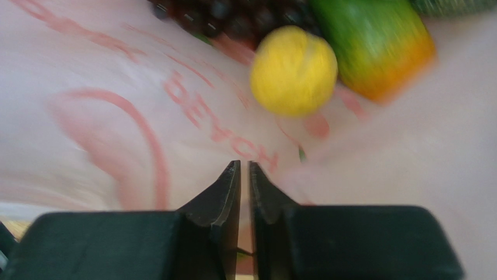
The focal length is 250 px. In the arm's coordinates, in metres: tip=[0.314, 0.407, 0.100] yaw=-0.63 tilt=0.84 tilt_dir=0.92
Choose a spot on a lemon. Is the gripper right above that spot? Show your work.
Lemon: at (294, 71)
Where the gripper would land: (243, 156)
Error right in the image: about 0.031 m
Error up in the image: about 0.059 m
Image right, in the arm's axes = (cos(yaw), sin(yaw)) = (cos(-0.63), sin(-0.63)) = (0.808, -0.589)
Image up, in the arm's axes = (-sin(yaw), cos(yaw)) = (0.589, 0.808)
Move = error right * image right + error up * image up = 0.031 * (0.808, -0.589) + 0.059 * (0.589, 0.808) = (0.060, 0.029) m
New position = tip + move = (0.314, 0.407) + (0.060, 0.029) = (0.374, 0.436) m
Length of the move = sqrt(0.060^2 + 0.029^2) = 0.067 m
Lined up (within 0.02 m)? 0.067 >= 0.02, so no
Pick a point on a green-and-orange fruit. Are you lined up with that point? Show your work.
Green-and-orange fruit: at (373, 46)
Where the gripper would land: (243, 156)
Error right in the image: about 0.098 m
Error up in the image: about 0.083 m
Image right, in the arm's axes = (cos(yaw), sin(yaw)) = (cos(-0.63), sin(-0.63)) = (0.808, -0.589)
Image up, in the arm's axes = (-sin(yaw), cos(yaw)) = (0.589, 0.808)
Move = error right * image right + error up * image up = 0.098 * (0.808, -0.589) + 0.083 * (0.589, 0.808) = (0.128, 0.009) m
New position = tip + move = (0.314, 0.407) + (0.128, 0.009) = (0.442, 0.416) m
Length of the move = sqrt(0.128^2 + 0.009^2) = 0.128 m
Lined up (within 0.02 m)? 0.128 >= 0.02, so no
